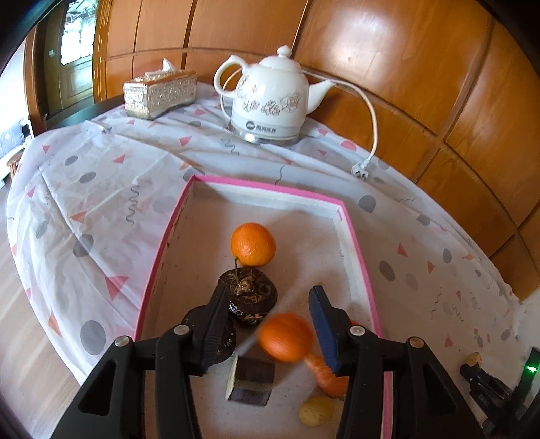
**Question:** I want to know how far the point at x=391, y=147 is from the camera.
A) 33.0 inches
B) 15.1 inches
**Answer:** B

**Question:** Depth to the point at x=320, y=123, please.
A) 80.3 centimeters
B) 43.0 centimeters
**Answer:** B

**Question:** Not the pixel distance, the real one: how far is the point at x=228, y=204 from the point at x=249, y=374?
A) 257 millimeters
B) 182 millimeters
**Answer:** B

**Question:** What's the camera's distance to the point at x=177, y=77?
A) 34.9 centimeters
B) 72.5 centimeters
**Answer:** A

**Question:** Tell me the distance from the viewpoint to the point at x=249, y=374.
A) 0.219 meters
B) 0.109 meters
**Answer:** B

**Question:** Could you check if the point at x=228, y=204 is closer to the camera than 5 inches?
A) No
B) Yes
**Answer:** A

